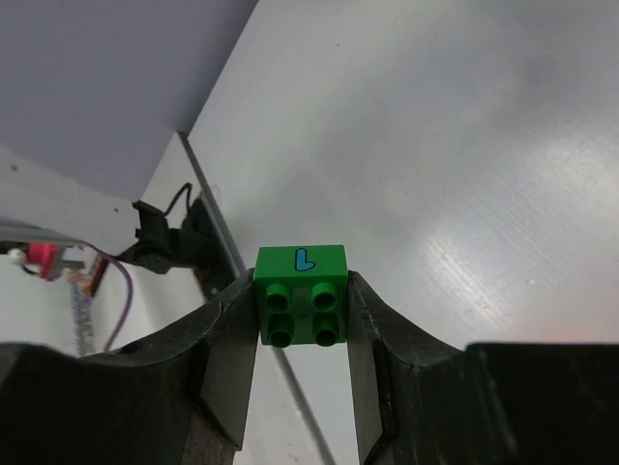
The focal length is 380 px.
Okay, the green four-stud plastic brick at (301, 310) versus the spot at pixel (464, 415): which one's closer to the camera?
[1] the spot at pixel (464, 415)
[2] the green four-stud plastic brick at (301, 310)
1
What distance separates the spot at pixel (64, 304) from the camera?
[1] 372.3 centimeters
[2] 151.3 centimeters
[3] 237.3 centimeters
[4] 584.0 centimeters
3
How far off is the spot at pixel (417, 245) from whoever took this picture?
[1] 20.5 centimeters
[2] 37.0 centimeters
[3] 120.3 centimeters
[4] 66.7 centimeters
2
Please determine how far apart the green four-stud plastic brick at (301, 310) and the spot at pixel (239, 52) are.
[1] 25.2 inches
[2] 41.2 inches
1
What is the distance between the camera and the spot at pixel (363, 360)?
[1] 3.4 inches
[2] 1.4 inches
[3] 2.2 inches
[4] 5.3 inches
1
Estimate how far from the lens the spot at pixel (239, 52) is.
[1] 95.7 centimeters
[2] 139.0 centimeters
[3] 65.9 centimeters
3
